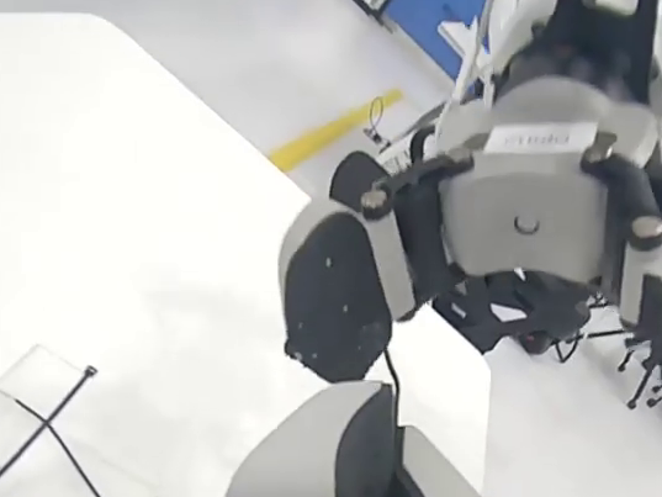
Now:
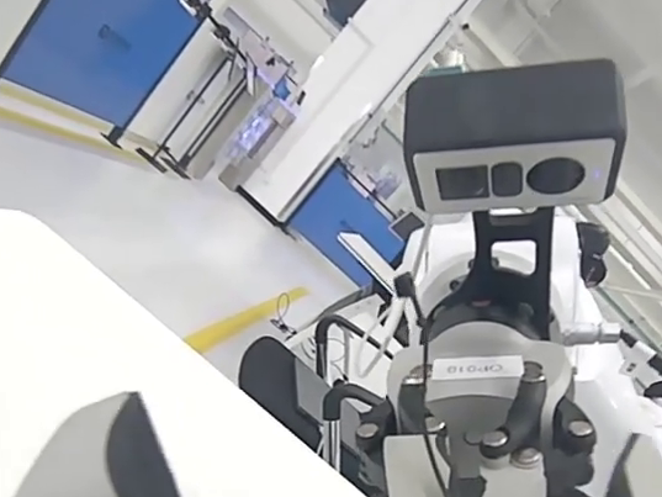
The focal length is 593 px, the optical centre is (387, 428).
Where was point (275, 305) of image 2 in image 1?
[368, 112]
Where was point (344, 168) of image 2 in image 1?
out of view
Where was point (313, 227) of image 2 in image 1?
[411, 15]
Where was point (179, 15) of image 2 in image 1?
out of view
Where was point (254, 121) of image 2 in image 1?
out of view
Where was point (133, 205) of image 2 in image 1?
out of view
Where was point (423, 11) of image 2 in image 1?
out of view
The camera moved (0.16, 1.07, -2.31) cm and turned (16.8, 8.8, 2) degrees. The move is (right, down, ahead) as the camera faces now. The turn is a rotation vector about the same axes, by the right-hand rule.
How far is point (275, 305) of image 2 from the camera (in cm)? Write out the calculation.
In image 1: (368, 112)
Lens distortion: small
Corrected for the turn = (368, 112) rotated by (-16.8, -8.8, -2) degrees = (274, 309)
Disparity in y = 309 - 305 = 4 px, too small to triangulate
Depth: about 334.1 cm
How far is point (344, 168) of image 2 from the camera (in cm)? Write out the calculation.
In image 1: out of view, so can't triangulate
Depth: about 470.8 cm
